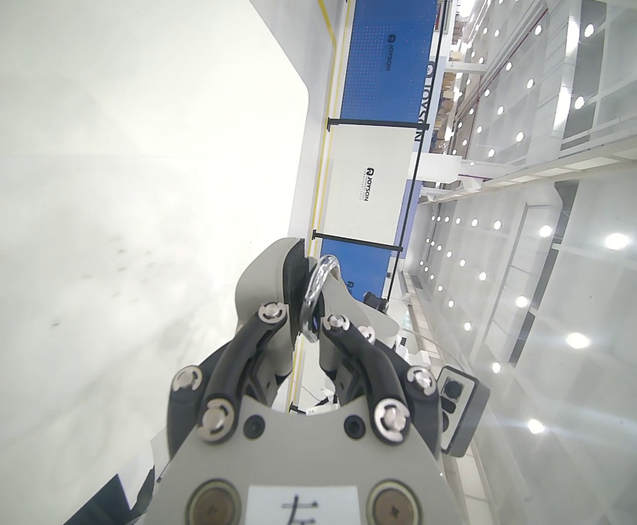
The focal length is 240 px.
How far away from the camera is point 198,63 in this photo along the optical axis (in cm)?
23.9

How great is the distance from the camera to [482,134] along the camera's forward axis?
8.361 metres

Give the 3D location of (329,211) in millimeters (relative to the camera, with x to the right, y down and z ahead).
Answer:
(271, -691, 3201)

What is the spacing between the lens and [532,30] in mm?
5957

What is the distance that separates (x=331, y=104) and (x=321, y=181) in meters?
0.901

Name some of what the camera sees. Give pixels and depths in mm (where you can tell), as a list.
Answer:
- white label [303, 505]
- white panel [370, 187]: 2936 mm
- blue panel [385, 58]: 2510 mm
- table [148, 148]: 216 mm

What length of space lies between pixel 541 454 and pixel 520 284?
5.116 meters

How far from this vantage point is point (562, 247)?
6980mm

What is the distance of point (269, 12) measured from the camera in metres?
1.398

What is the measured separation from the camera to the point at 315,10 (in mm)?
1913

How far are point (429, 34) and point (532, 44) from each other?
7.641m

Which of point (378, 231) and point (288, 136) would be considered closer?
point (288, 136)

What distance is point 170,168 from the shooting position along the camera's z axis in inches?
9.62

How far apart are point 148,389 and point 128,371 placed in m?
0.053

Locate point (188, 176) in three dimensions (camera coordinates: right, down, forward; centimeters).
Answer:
(-14.0, -9.9, 27.0)

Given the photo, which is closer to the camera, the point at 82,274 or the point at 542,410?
the point at 82,274

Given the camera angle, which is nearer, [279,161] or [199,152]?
[199,152]

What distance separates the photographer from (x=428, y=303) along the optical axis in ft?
35.538
